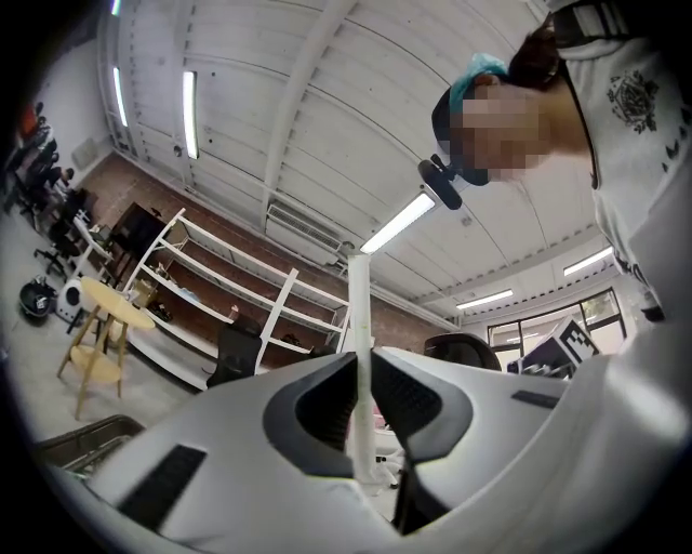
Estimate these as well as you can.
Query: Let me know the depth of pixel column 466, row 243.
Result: Maybe 79.3 inches.
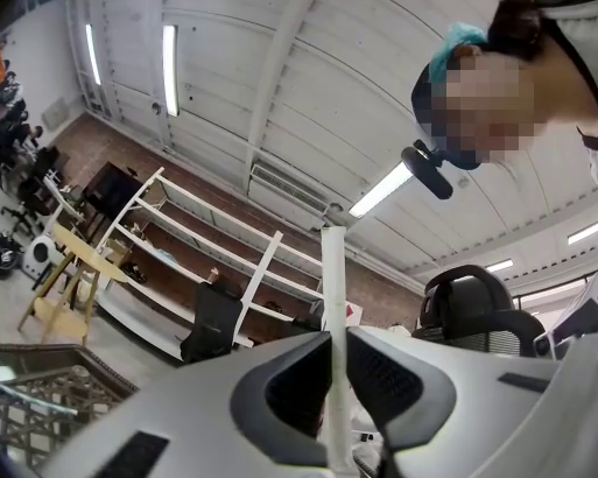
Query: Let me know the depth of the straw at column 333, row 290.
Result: Maybe 4.1 inches.
